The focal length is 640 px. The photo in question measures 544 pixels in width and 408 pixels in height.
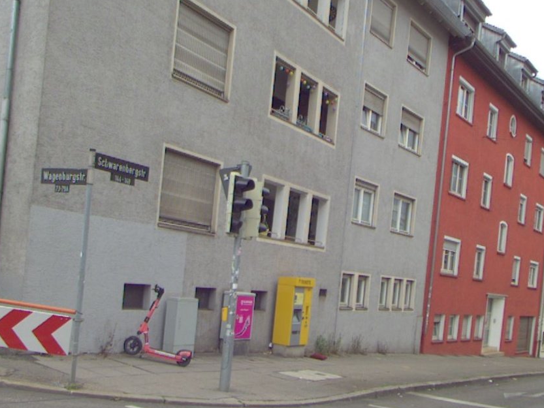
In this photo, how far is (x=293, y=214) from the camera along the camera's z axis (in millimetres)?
16691

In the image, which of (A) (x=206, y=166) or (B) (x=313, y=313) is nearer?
(A) (x=206, y=166)

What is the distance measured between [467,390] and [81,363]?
9814 mm

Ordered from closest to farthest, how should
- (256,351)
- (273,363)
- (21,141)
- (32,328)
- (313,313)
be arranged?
(32,328)
(21,141)
(273,363)
(256,351)
(313,313)

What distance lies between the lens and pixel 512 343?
109 ft

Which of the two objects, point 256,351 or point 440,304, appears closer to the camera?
point 256,351

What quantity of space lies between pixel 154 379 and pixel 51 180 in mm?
3215

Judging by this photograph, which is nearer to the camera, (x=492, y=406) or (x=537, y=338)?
(x=492, y=406)

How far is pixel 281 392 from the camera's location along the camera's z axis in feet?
33.4

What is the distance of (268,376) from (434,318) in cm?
1409

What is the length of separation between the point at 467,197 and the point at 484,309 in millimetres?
5669

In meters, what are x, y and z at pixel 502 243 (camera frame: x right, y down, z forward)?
(10.97, 1.86, 31.09)

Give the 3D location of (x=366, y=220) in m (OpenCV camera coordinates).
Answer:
(2.91, 0.53, 20.14)

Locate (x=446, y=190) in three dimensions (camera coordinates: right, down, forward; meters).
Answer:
(6.55, -0.44, 24.67)

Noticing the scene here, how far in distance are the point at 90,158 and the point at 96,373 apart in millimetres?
3319

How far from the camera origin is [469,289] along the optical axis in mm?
27194

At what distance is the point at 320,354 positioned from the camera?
56.0ft

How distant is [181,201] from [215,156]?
1255 mm

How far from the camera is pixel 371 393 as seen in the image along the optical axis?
37.8ft

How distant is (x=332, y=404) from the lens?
10.1 m

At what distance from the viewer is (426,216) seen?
76.1 feet

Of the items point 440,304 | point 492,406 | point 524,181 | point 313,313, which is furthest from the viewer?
point 524,181

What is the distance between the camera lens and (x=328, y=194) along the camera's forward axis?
17.3 metres
